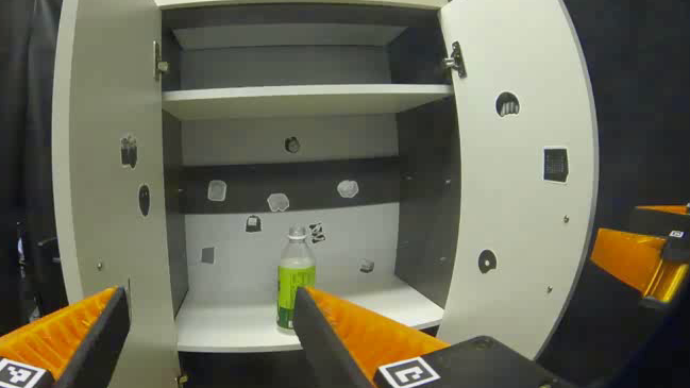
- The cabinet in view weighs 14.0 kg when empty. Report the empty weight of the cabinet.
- 14.0 kg
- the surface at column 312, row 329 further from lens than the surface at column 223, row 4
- no
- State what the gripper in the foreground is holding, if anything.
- The gripper does not appear to be holding anything.
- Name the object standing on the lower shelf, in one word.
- Bottle
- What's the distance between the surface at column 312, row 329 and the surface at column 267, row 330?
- 0.458 metres
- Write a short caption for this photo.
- Robot gripper facing an open cabinet
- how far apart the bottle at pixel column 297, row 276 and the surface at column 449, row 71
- 0.430 metres
